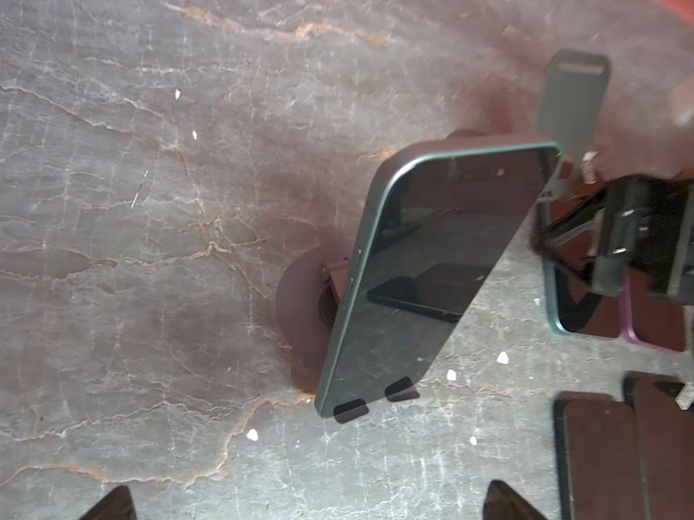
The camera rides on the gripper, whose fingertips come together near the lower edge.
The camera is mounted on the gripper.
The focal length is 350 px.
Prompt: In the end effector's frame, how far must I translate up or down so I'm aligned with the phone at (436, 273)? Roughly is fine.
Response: up by 0.04 m

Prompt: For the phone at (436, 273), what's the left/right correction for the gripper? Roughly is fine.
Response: right by 0.05 m

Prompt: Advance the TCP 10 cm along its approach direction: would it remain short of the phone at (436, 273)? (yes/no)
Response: no

